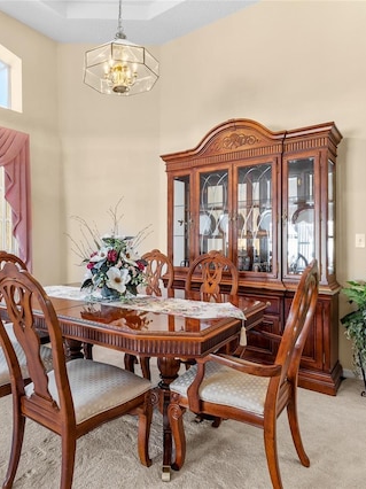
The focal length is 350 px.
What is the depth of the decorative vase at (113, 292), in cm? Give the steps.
Opposite edges: (100, 289), (122, 297)
True span ≈ 14.7 cm
Apparent span = √((122 − 100)² + (297 − 289)²) = 23 px
Depth = focal length × true span ÷ apparent span = 350 × 14.7 ÷ 23 = 223.7 cm
